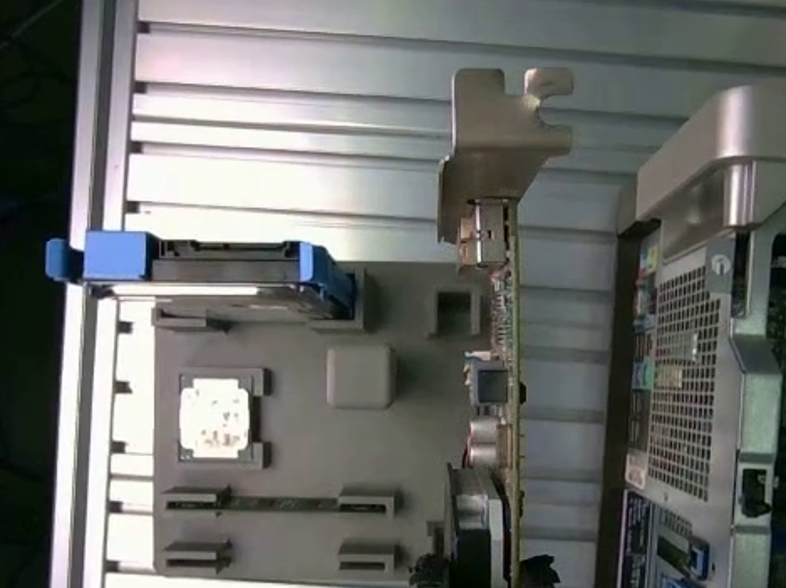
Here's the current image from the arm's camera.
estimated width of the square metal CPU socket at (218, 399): 5 cm
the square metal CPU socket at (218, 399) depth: 42 cm
